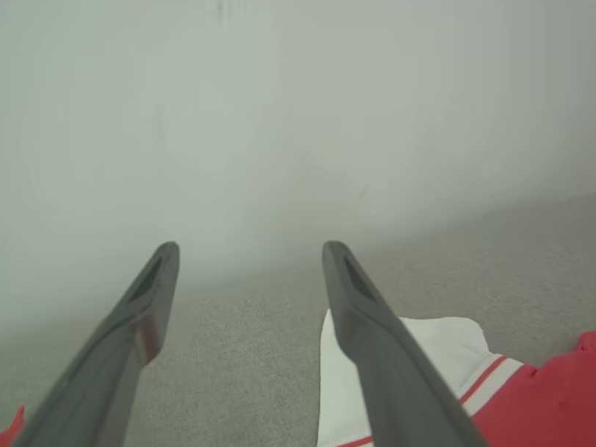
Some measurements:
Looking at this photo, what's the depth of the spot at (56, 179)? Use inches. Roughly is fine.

15

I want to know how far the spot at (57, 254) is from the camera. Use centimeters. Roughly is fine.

41

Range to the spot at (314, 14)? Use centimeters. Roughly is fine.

41

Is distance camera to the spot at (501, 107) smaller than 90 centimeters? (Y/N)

Y

